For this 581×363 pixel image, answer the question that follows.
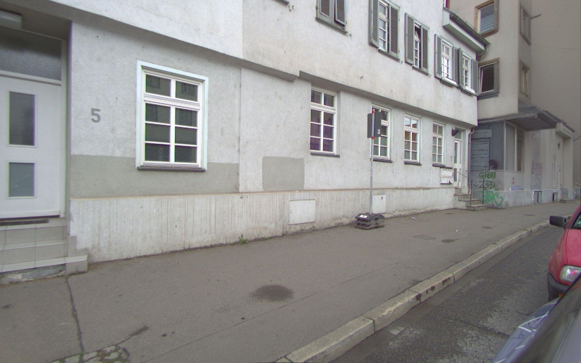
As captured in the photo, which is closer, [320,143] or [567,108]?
[320,143]

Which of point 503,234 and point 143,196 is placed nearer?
point 143,196

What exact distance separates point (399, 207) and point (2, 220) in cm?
949

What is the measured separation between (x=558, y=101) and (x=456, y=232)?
46.5 feet

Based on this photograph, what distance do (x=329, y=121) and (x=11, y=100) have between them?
654 cm

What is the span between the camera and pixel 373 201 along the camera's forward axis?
8.82 meters

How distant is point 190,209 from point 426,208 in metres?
8.66

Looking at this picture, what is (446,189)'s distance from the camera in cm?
1192

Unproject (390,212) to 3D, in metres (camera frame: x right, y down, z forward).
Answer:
(3.27, 1.05, 9.41)

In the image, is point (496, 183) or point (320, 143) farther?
point (496, 183)

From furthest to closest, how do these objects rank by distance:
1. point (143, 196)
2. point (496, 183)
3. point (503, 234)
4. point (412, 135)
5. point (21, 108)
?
1. point (496, 183)
2. point (412, 135)
3. point (503, 234)
4. point (21, 108)
5. point (143, 196)

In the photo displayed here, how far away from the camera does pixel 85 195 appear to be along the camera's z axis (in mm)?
4412

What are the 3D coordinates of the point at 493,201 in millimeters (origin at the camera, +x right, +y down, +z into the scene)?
(9371, 1034, 13607)

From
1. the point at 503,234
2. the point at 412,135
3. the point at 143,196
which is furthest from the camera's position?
the point at 412,135

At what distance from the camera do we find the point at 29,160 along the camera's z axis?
4719 millimetres

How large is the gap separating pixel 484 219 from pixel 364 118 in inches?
202

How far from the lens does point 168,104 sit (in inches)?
206

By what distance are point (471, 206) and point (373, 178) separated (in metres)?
5.94

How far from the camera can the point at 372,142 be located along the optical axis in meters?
8.78

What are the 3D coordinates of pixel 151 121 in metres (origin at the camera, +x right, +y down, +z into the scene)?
(-2.28, -0.91, 5.05)

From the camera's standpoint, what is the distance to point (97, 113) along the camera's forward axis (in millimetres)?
4490

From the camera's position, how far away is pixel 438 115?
37.9ft

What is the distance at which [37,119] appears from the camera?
4.72m
